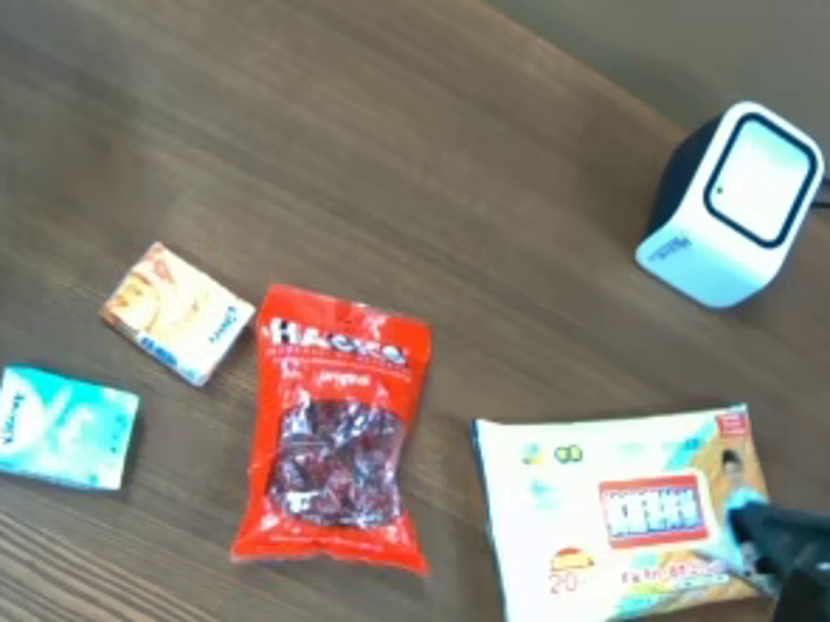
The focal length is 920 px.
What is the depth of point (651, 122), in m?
0.729
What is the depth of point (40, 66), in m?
0.581
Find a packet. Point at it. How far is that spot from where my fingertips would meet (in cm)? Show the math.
Where the fingertips would meet: at (304, 620), depth ≈ 9.5 cm
Packet: at (341, 353), depth ≈ 55.0 cm
Ahead = object depth − fingertip depth = 55.0 − 9.5 = 45.5 cm
Right of the fingertips ≈ 1.8 cm
Down from the fingertips ≈ 0.0 cm
Total distance = √(ahead² + right² + down²) = √(45.5² + 1.8² + 0.0²) = 45.5 cm
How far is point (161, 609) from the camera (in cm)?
49.7
